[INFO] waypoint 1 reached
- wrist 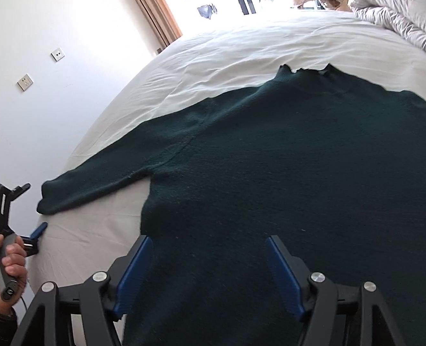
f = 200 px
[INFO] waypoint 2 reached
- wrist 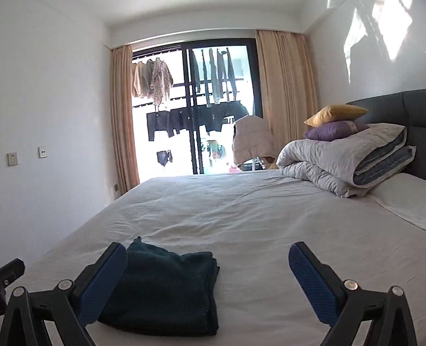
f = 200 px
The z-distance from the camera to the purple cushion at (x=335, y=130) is 97.1 cm.
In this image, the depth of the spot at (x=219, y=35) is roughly 213.3 cm.
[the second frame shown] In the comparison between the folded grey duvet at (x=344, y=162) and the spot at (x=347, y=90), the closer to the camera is the folded grey duvet at (x=344, y=162).
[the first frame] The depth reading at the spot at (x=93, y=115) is 102.9 cm.
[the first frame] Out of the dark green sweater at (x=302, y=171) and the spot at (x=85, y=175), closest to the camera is the dark green sweater at (x=302, y=171).
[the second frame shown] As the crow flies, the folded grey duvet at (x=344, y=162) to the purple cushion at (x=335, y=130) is 29.9 cm.
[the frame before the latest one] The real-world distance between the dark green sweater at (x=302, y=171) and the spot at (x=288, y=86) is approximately 13.4 cm.
